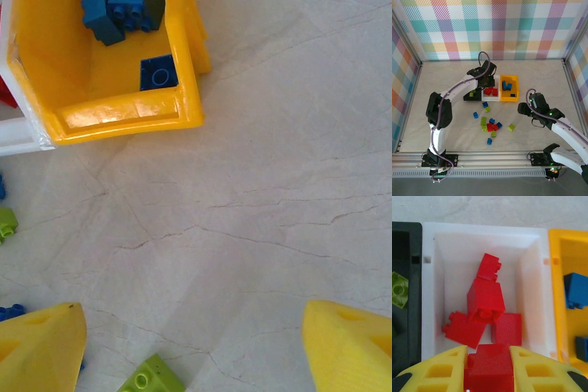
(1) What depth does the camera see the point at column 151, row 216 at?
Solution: 24.4 centimetres.
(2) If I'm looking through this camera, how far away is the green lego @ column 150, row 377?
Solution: 20.6 centimetres.
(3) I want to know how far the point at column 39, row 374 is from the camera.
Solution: 6.6 centimetres.
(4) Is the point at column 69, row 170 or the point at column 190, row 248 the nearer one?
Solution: The point at column 190, row 248.
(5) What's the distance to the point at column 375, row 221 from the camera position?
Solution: 19.9 centimetres.
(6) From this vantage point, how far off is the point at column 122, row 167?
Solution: 25.9 centimetres.
